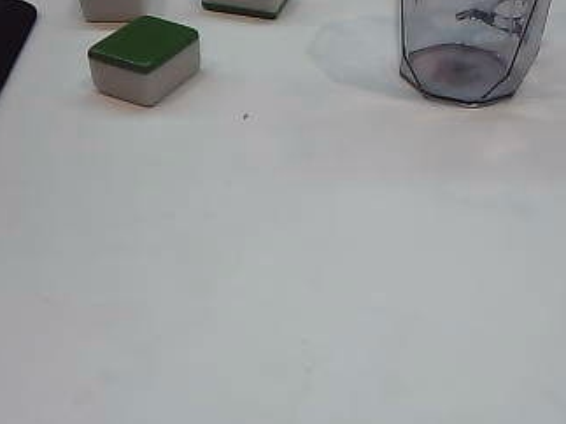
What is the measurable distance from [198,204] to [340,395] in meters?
0.107

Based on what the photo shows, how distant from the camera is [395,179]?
1.093 ft

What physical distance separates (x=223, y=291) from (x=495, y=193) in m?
0.122

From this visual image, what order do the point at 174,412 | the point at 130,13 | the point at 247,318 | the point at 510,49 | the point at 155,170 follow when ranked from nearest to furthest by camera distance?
1. the point at 174,412
2. the point at 247,318
3. the point at 155,170
4. the point at 510,49
5. the point at 130,13

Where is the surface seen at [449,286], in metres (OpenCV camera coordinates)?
(0.060, 0.027, 0.283)

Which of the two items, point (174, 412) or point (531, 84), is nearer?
point (174, 412)

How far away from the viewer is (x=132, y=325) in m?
0.271

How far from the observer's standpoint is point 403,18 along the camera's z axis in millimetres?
372

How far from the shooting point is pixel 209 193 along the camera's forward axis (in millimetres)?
325

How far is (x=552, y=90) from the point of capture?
391 millimetres

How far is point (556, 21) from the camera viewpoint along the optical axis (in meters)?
0.450

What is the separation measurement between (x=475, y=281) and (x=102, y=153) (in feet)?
0.545

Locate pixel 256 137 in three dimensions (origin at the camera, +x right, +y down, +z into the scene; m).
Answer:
(-0.012, -0.033, 0.356)

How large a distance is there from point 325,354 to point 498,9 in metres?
0.184

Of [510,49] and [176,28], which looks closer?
[510,49]

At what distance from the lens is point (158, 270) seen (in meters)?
0.291

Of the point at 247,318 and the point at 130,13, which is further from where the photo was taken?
the point at 130,13

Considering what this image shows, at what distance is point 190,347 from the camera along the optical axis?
0.263 m

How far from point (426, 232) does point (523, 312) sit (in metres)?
0.052

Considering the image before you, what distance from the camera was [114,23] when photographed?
0.439m

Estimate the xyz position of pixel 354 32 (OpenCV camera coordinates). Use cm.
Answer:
(3.9, -9.9, 43.6)

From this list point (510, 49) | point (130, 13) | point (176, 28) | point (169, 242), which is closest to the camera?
point (169, 242)
